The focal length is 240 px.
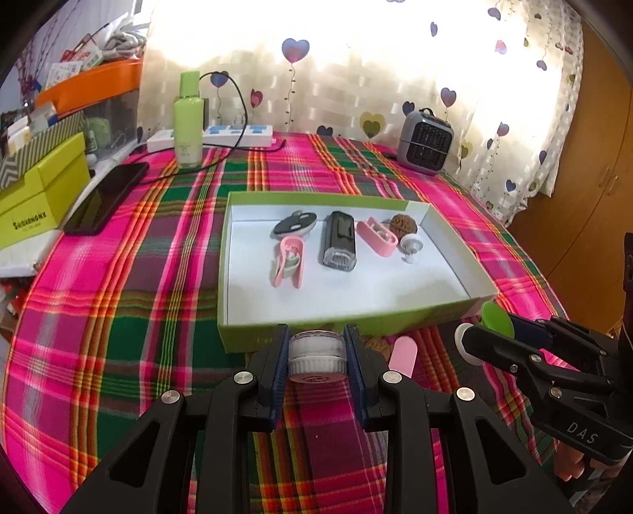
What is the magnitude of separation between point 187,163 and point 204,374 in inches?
12.29

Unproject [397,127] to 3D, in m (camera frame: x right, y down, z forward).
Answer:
(0.221, -0.383, 0.553)

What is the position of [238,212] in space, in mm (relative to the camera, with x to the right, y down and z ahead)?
(-78, -56, 231)

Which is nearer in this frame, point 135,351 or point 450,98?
point 135,351

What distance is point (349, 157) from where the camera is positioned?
437 mm

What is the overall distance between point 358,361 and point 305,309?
0.322ft

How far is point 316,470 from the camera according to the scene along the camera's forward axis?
0.345 feet

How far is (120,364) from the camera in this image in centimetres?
12.0

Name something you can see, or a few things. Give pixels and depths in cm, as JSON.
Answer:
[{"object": "green tray", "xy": [248, 337], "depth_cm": 13.4}, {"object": "small white jar", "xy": [315, 356], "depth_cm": 9.8}]

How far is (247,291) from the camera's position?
183mm

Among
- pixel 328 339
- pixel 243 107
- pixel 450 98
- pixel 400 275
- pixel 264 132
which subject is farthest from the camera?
pixel 450 98

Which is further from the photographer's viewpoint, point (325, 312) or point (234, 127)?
point (234, 127)

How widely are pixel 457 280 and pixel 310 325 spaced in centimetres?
18.9

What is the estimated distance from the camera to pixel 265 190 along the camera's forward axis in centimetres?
29.3

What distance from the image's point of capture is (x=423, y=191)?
1.291 ft

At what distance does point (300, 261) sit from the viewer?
0.645ft

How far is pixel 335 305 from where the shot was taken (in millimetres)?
190

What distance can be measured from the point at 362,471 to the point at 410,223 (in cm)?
23.5
